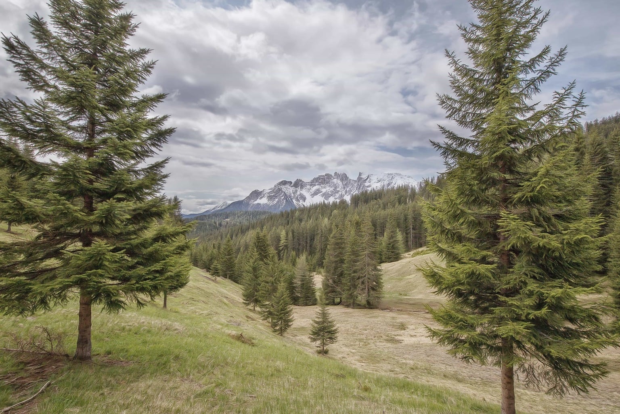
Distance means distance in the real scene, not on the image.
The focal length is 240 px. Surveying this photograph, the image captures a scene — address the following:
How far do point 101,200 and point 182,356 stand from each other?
290 inches

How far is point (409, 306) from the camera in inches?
1564

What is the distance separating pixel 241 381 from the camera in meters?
9.15

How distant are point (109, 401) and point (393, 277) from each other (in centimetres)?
5834

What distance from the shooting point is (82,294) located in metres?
7.40

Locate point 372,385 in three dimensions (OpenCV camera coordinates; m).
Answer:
(3.02, 8.57, 11.44)

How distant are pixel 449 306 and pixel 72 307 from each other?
2034cm

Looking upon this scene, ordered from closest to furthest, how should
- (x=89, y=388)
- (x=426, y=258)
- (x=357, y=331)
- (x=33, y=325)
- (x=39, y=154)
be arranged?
(x=89, y=388) → (x=39, y=154) → (x=33, y=325) → (x=357, y=331) → (x=426, y=258)

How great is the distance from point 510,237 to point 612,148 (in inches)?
3040

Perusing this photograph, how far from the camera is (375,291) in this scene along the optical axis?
4228 cm

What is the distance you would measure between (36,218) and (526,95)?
16383 mm

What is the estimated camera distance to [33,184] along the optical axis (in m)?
7.59

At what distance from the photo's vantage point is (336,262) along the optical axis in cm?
4938

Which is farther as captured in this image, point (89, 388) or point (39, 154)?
point (39, 154)

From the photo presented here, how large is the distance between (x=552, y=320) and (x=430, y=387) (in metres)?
8.91

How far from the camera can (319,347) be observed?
2325 cm

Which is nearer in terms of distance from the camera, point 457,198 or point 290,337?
point 457,198

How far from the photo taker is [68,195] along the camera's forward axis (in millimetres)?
7766

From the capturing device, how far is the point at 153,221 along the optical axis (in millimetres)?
9148

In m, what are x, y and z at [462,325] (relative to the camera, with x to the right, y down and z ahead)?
(4.84, 3.77, 7.56)

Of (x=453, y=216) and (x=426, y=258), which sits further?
(x=426, y=258)

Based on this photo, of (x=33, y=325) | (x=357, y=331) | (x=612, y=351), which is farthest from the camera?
(x=357, y=331)

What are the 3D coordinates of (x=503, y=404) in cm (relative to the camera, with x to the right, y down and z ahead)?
(647, 658, 796)
